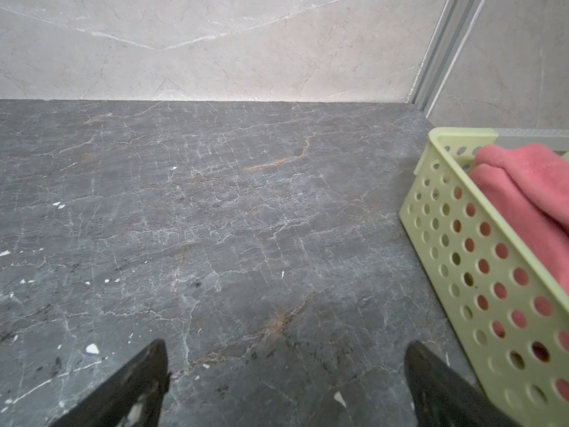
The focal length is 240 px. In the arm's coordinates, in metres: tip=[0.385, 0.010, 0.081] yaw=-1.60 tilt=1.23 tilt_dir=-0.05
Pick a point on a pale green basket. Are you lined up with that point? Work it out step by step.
Pale green basket: at (545, 358)
Spot straight below the gripper: (278, 389)
Error right in the picture ~ 0.128 m
Error up in the picture ~ 0.004 m
Picture right, in the arm's axes = (cos(yaw), sin(yaw)) = (cos(-1.60), sin(-1.60)) = (-0.029, -1.000)
Picture up, in the arm's axes = (-sin(yaw), cos(yaw)) = (1.000, -0.029)
Move = error right * picture right + error up * picture up = 0.128 * (-0.029, -1.000) + 0.004 * (1.000, -0.029) = (0.000, -0.128) m
New position = tip + move = (0.385, 0.010) + (0.000, -0.128) = (0.385, -0.118) m
Length of the move = sqrt(0.000**2 + (-0.128)**2) = 0.128 m
Lined up (within 0.02 m)? 0.128 >= 0.02, so no
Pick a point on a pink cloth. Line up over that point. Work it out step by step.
Pink cloth: at (528, 198)
Spot straight below the gripper: (278, 389)
Error right in the picture ~ 0.142 m
Error up in the picture ~ 0.074 m
Picture right, in the arm's axes = (cos(yaw), sin(yaw)) = (cos(-1.60), sin(-1.60)) = (-0.029, -1.000)
Picture up, in the arm's axes = (-sin(yaw), cos(yaw)) = (1.000, -0.029)
Move = error right * picture right + error up * picture up = 0.142 * (-0.029, -1.000) + 0.074 * (1.000, -0.029) = (0.070, -0.144) m
New position = tip + move = (0.385, 0.010) + (0.070, -0.144) = (0.455, -0.134) m
Length of the move = sqrt(0.070**2 + (-0.144)**2) = 0.160 m
Already lined up (within 0.02 m)? 0.160 >= 0.02, so no
